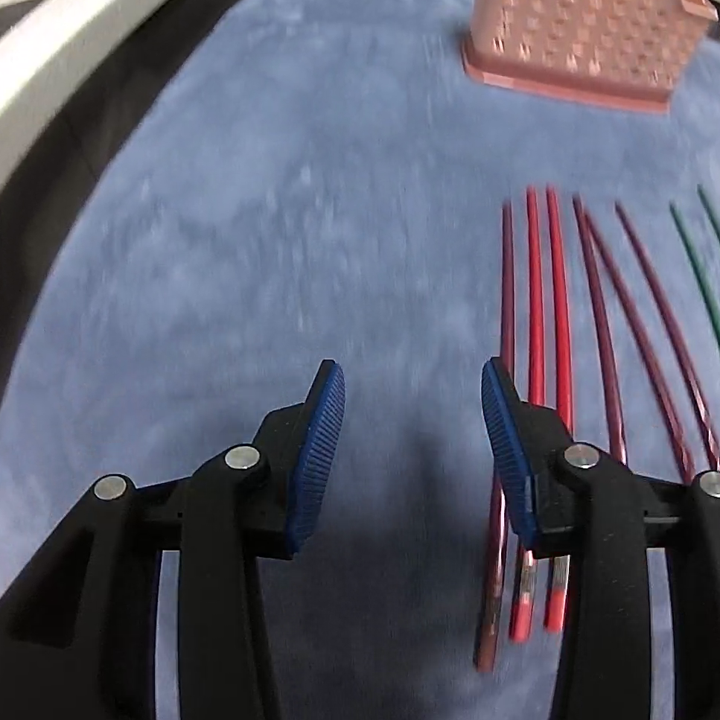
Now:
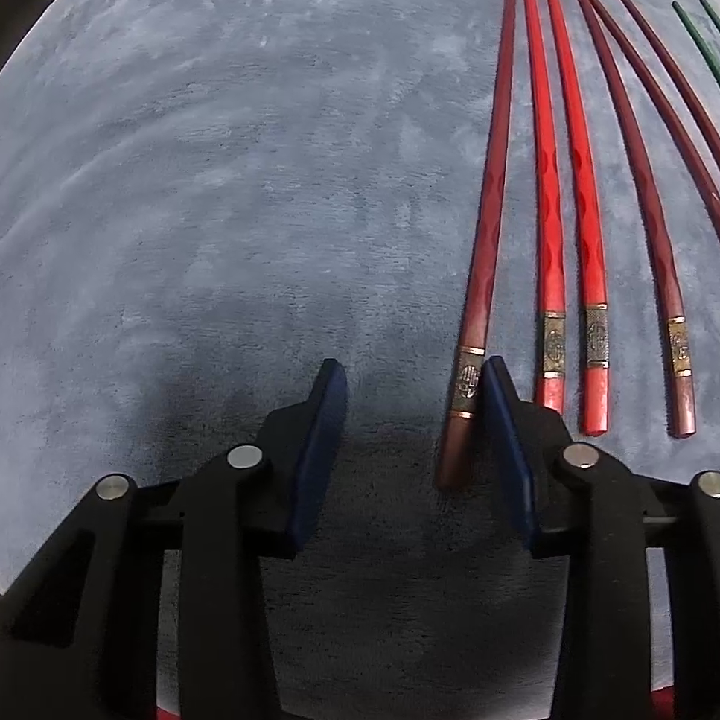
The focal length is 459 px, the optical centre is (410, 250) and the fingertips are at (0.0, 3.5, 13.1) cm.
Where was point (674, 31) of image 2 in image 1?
[668, 246]
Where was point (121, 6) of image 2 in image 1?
[160, 237]
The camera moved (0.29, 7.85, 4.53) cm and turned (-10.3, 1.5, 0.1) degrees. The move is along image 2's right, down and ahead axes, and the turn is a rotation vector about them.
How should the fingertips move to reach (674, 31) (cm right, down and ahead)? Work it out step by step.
Match in image 1: (668, 246)
Lens distortion: too large to triangulate
Depth by eye ~ 21.3 cm
Right of the camera ~ 15.4 cm
Down from the camera ~ -12.8 cm
From the fingertips = (right, down, depth) - fingertips = (15.4, -12.8, 21.3) - (0.0, 3.5, 13.1) = (15.4, -16.3, 8.2) cm
Would the fingertips close on that exact spot? no
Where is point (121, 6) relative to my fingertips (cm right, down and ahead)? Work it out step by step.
Match in image 1: (160, 237)
Lens distortion: too large to triangulate
Depth by eye ~ 17.5 cm
Right of the camera ~ -14.8 cm
Down from the camera ~ -12.5 cm
From the fingertips = (right, down, depth) - fingertips = (-14.8, -12.5, 17.5) - (0.0, 3.5, 13.1) = (-14.8, -16.0, 4.4) cm
Would the fingertips close on that exact spot? no
